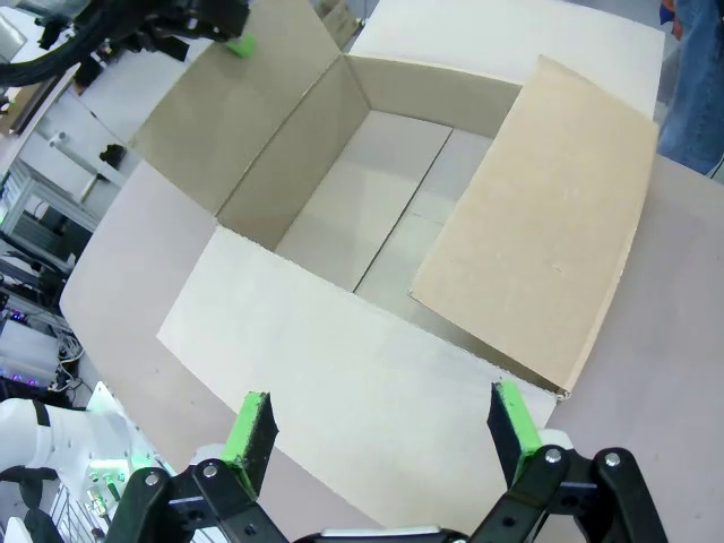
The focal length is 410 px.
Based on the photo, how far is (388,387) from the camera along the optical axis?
0.906ft

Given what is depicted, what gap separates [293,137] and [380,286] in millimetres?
190

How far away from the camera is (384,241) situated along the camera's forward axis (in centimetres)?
43.0

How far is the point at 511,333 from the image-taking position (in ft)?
0.79

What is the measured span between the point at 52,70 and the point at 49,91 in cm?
186.4

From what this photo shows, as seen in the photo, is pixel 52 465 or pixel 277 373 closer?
pixel 277 373

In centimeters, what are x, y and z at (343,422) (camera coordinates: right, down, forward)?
(-1.4, 9.8, 27.8)

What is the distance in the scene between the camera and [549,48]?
32.1 cm

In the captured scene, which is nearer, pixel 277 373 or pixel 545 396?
pixel 545 396

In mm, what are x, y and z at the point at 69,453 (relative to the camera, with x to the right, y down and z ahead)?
(-470, 272, 496)

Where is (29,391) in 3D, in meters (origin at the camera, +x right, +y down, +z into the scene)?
(-1.681, 0.546, 1.522)

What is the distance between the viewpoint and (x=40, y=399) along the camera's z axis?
1.53 m

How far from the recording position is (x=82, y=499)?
0.53 metres

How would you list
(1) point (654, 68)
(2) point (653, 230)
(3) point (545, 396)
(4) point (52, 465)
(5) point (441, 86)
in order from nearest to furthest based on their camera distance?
1. (3) point (545, 396)
2. (1) point (654, 68)
3. (2) point (653, 230)
4. (5) point (441, 86)
5. (4) point (52, 465)

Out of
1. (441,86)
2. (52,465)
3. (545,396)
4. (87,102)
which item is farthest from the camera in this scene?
(87,102)

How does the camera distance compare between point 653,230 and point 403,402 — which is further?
point 653,230

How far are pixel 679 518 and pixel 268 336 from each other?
40.0 centimetres

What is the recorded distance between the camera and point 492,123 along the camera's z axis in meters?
0.41

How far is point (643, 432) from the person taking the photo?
0.28m

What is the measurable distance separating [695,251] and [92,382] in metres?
2.26

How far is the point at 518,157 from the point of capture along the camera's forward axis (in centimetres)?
26.6

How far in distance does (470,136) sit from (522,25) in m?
0.14

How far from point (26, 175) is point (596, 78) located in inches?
82.82
